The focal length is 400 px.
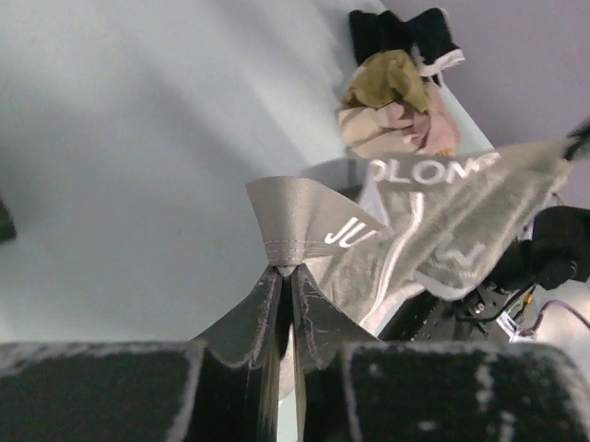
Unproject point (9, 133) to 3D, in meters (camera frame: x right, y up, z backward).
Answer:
(-0.247, 0.076, -0.338)

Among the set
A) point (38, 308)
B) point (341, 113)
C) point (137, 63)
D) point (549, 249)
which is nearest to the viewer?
point (38, 308)

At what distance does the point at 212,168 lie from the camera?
42.3 cm

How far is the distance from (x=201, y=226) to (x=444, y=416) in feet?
1.238

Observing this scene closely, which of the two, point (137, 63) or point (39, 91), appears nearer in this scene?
point (39, 91)

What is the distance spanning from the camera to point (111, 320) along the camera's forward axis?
1.060ft

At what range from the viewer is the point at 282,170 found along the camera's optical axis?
46.9cm

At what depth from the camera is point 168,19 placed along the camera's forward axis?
0.470m

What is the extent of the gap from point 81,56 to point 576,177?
81.8 cm

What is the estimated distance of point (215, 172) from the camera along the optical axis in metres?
0.423

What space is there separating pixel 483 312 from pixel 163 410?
576 millimetres

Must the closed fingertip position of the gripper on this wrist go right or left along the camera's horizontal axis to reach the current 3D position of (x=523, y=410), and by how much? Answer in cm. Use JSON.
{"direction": "right", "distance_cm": 2.1}

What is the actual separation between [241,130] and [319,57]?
0.205m

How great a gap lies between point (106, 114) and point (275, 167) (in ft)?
0.609

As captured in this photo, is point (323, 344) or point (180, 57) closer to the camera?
point (323, 344)

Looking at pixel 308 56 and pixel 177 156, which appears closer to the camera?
pixel 177 156

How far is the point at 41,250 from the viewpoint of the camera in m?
0.317

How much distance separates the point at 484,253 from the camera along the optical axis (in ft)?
0.973

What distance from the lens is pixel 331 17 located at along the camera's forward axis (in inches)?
24.82

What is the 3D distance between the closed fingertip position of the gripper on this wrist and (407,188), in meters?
0.133

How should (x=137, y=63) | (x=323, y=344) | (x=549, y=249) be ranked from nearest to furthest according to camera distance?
(x=323, y=344), (x=137, y=63), (x=549, y=249)

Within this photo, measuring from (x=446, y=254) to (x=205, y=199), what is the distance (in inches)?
9.29

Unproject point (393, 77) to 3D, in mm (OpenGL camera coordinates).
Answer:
(134, 196, -543)

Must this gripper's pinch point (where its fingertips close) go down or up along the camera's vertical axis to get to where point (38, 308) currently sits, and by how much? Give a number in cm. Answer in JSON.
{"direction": "down", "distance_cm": 4.9}

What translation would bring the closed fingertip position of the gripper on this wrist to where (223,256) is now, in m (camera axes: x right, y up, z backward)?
(-0.068, -0.016, -0.243)

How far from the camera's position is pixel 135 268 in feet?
1.141

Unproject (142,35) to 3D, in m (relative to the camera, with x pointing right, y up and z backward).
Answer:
(-0.172, 0.210, -0.443)
